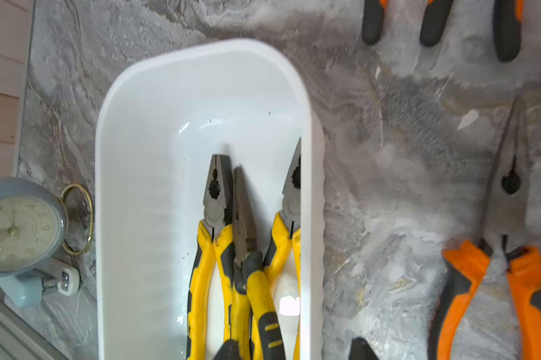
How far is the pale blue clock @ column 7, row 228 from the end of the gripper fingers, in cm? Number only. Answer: 30.9
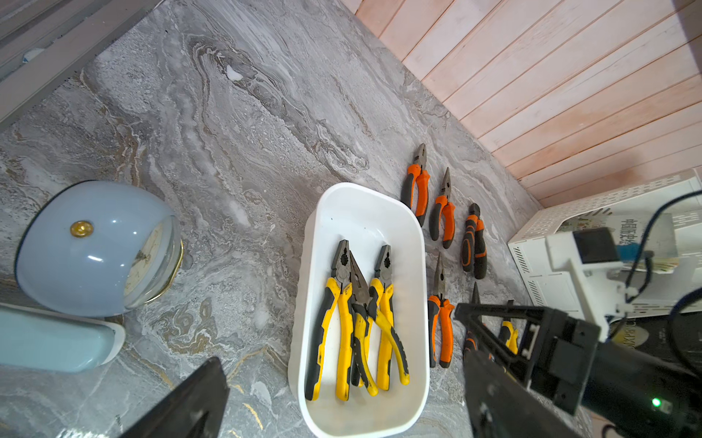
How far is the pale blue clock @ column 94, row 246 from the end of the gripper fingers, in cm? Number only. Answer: 15.9
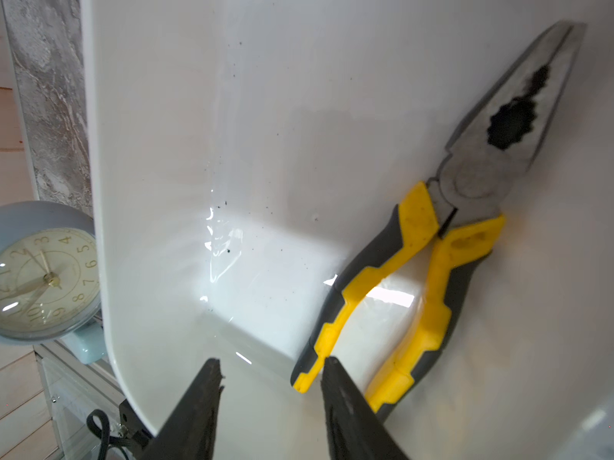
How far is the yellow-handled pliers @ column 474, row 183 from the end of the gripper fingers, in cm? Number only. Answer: 9.5
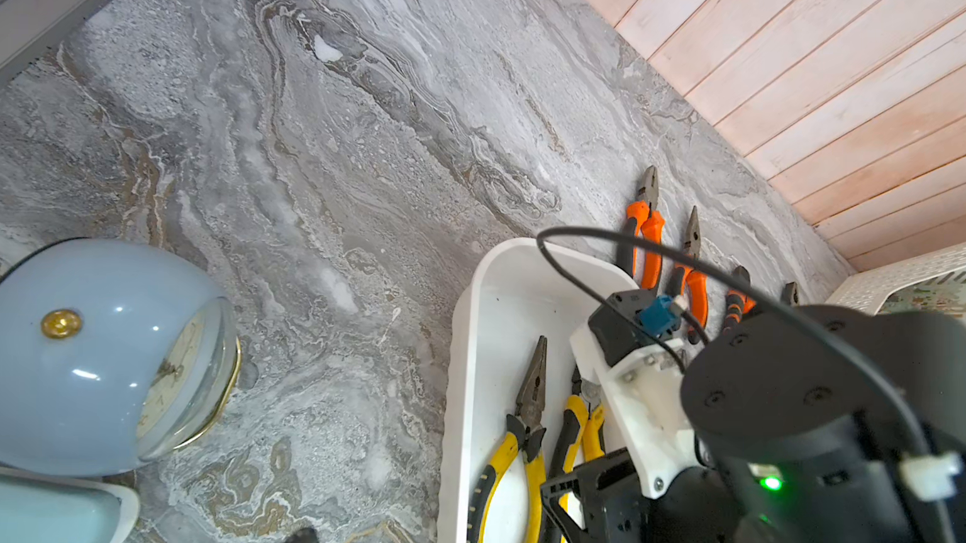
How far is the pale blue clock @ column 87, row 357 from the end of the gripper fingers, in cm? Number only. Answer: 16.1
